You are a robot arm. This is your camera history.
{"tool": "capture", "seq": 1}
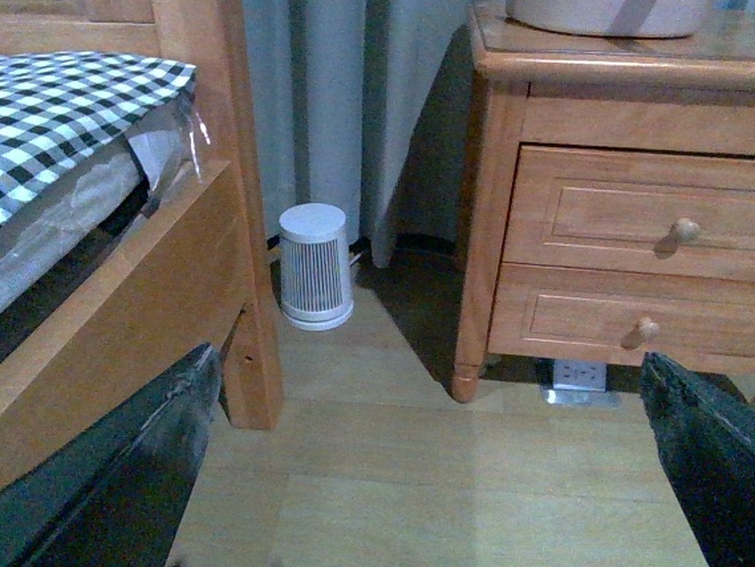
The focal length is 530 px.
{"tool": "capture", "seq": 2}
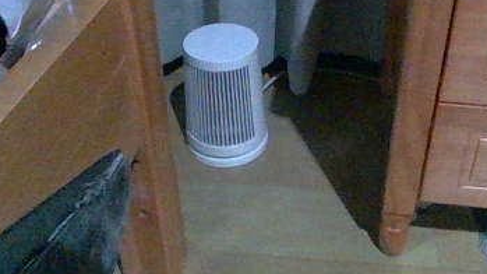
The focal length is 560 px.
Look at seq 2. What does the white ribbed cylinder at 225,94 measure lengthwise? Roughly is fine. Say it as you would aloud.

twenty-three centimetres

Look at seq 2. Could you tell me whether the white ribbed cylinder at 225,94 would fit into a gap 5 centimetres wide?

no

